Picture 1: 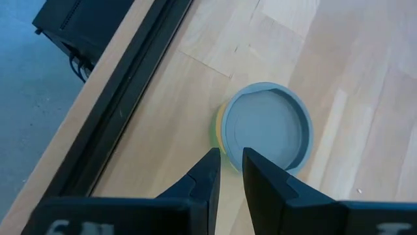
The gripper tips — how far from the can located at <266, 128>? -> 1.6 inches
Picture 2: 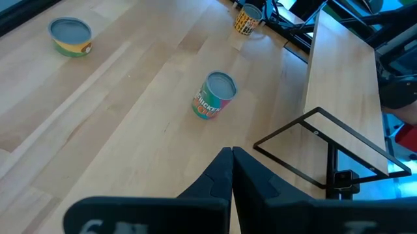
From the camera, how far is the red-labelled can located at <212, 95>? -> 15.0 inches
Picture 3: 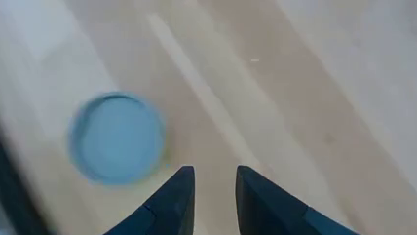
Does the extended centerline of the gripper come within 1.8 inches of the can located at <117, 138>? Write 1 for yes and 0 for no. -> 0
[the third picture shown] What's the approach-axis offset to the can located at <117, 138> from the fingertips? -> 4.1 inches
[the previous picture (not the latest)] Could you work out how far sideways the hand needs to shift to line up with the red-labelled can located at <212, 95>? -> left 0.3 inches
